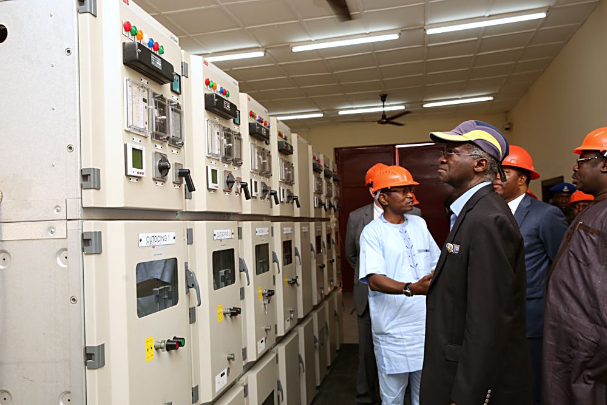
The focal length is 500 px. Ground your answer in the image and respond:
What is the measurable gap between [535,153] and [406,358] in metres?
6.29

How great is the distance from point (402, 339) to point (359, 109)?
721 cm

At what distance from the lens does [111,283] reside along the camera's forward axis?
1.52 meters

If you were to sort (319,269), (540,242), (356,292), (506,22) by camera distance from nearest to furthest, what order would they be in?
(540,242)
(356,292)
(319,269)
(506,22)

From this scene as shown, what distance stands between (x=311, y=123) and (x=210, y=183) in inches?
338

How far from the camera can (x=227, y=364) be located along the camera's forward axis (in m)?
2.35

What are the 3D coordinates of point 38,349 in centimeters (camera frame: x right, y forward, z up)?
(-80, 151, -44)

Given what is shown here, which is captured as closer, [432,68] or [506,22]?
[506,22]

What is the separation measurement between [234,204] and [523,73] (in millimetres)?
6523

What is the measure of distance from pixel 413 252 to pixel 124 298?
176 cm

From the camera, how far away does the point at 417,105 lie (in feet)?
30.6

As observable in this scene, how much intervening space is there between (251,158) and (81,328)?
5.08 ft

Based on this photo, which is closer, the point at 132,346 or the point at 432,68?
the point at 132,346

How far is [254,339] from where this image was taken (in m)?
2.68

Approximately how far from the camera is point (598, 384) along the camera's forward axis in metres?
2.03

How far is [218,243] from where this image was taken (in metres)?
2.28

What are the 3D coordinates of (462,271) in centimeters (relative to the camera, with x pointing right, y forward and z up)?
(53, 167, -23)

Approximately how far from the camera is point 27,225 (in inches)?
60.0

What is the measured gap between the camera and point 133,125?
164cm

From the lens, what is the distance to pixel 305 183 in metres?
4.36

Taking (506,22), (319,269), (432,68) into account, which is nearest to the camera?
(319,269)

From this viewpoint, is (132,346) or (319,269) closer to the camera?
(132,346)

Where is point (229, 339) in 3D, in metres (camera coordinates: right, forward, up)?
(-0.35, 2.38, -0.65)
